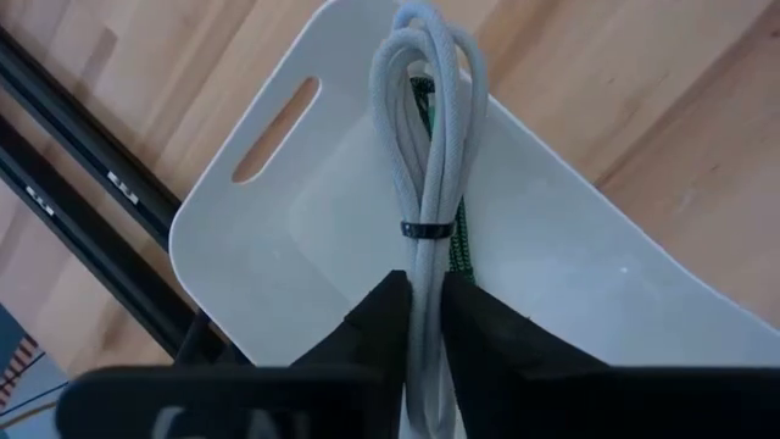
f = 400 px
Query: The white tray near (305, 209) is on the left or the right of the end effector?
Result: left
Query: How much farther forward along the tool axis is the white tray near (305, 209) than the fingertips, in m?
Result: 0.124 m
